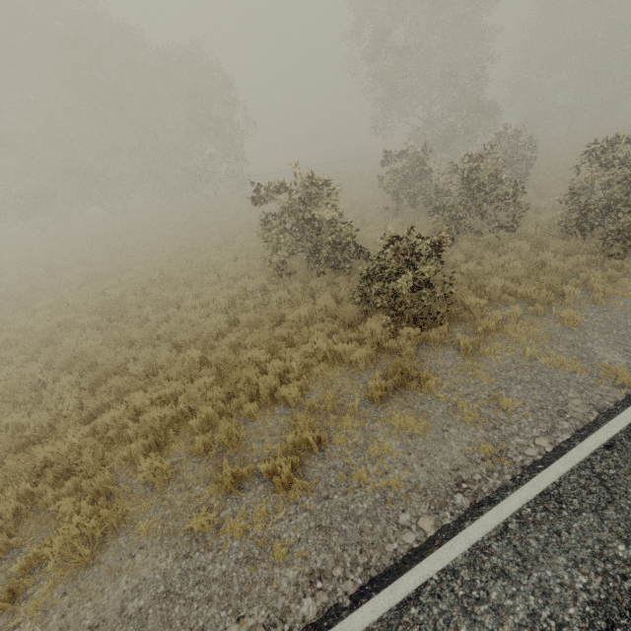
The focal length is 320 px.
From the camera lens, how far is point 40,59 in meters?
21.9

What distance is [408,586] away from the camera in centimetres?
351

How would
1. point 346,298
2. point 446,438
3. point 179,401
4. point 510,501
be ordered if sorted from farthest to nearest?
point 346,298 > point 179,401 > point 446,438 > point 510,501

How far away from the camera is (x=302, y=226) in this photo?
34.7 ft

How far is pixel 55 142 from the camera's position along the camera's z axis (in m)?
23.9

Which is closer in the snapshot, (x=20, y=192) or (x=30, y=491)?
(x=30, y=491)

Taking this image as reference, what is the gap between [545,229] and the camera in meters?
11.9

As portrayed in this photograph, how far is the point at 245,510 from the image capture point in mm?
4641

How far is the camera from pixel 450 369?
662 cm

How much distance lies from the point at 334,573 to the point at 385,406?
2.80 metres

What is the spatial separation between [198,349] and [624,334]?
9689 millimetres

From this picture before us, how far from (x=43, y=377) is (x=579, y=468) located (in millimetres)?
11457

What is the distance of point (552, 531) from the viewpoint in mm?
3748

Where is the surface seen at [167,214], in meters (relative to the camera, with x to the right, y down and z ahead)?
(-12.56, -8.55, 26.70)

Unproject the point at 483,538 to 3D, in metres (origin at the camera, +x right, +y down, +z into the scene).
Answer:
(2.03, 2.69, 3.80)

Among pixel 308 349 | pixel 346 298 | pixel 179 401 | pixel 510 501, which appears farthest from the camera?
pixel 346 298

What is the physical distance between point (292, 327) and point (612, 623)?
736cm

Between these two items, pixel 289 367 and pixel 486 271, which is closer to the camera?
pixel 289 367

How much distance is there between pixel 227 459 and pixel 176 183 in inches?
1204

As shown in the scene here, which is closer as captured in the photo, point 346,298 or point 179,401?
point 179,401

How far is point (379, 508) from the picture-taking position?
4418 millimetres
